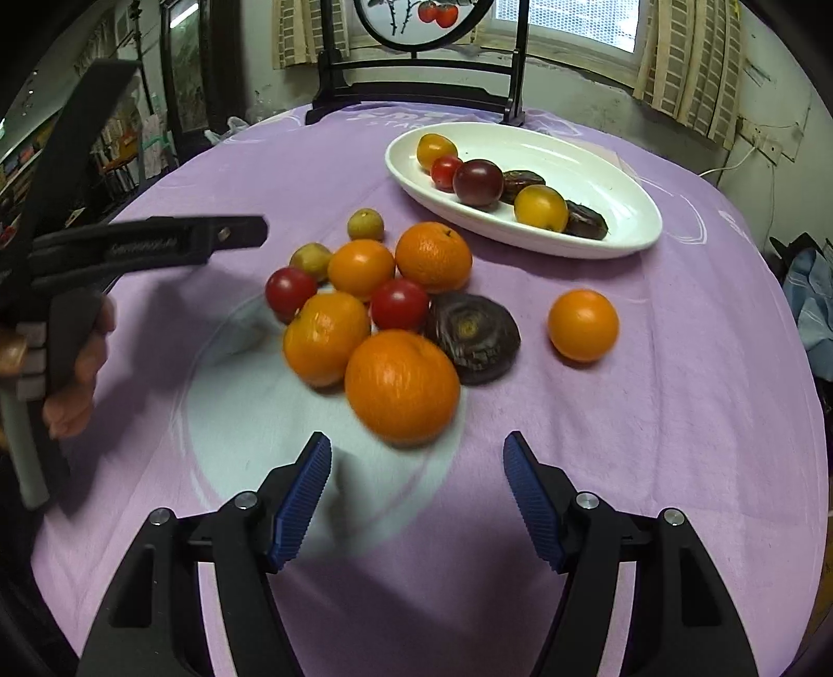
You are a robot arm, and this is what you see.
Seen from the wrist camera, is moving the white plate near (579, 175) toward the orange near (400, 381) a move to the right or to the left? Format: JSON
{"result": "left"}

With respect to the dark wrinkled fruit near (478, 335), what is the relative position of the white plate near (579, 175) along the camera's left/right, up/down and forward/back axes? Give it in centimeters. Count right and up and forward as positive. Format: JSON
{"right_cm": 15.3, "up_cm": 19.2, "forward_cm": 14.1}

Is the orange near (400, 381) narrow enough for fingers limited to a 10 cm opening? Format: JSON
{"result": true}

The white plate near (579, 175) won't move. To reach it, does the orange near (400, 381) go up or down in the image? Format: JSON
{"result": "up"}

